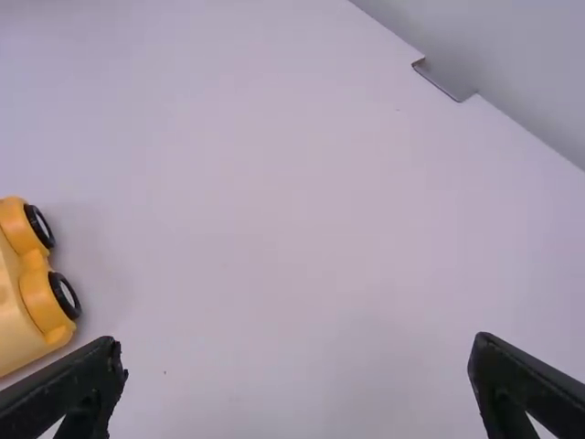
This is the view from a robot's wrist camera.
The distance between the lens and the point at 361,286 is 8.9 in.
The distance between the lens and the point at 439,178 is 11.2 in.
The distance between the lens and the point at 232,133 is 10.9 in.
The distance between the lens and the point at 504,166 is 11.9 in.
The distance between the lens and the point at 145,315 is 7.8 in.
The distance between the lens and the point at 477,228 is 10.3 in.
